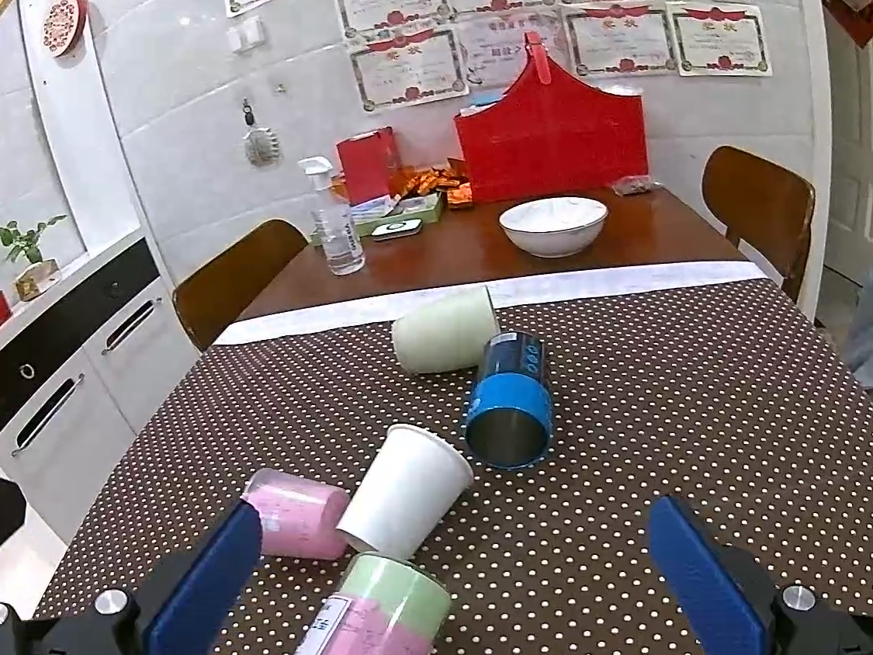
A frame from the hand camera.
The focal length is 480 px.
**Question:** If you subtract the horizontal image position of the blue can-shaped cup @ column 509, row 427 from that of the pink cup @ column 297, row 511, measured from the left edge, is the result positive?
a. no
b. yes
**Answer:** a.

**Question:** Which piece, right or left, would the pink cup @ column 297, row 511 land in if the picture were sliced top to bottom at a point between the blue can-shaped cup @ column 509, row 427 and the pink cup @ column 297, row 511?
a. left
b. right
**Answer:** a.

